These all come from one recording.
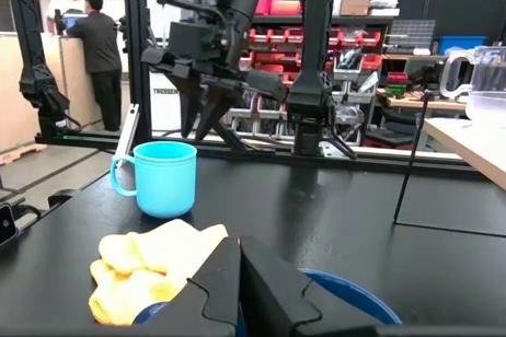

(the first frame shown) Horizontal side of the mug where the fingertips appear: right
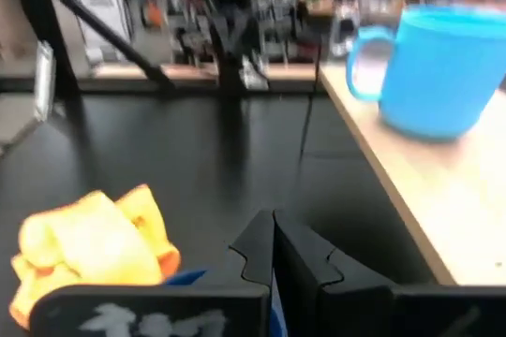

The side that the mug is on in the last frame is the right.
